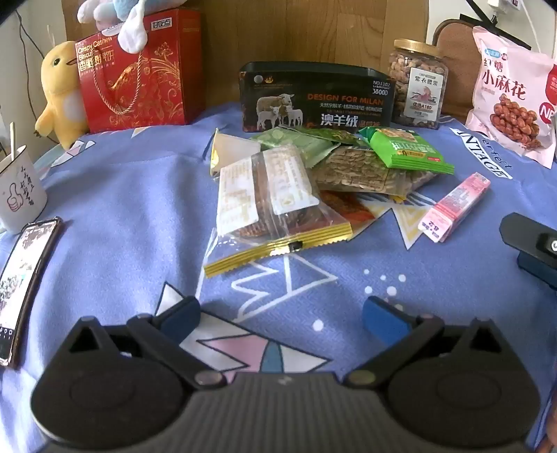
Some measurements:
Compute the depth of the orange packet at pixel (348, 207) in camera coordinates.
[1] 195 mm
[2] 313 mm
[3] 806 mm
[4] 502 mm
[1] 195 mm
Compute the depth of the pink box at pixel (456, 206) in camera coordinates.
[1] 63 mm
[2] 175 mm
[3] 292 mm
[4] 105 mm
[2] 175 mm
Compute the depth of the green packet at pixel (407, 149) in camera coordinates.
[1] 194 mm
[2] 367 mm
[1] 194 mm
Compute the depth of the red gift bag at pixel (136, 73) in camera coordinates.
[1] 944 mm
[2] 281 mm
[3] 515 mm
[2] 281 mm
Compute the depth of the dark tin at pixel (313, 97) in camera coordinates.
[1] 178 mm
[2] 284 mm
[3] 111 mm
[2] 284 mm
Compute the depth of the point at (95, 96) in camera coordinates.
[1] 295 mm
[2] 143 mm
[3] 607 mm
[1] 295 mm
